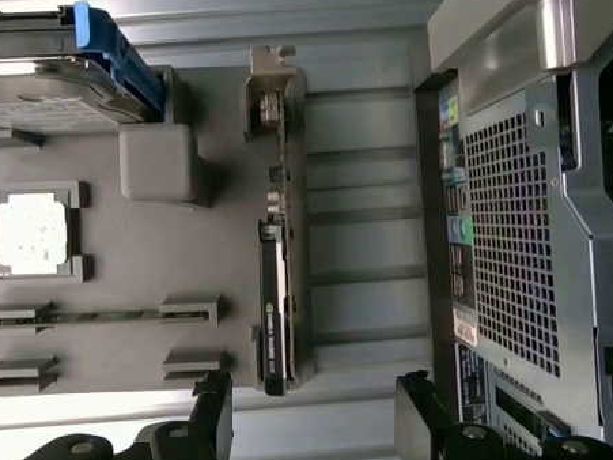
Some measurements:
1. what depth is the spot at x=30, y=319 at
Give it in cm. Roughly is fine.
32 cm
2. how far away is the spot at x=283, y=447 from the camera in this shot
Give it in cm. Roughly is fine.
36 cm
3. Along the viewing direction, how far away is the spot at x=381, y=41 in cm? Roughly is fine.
35 cm
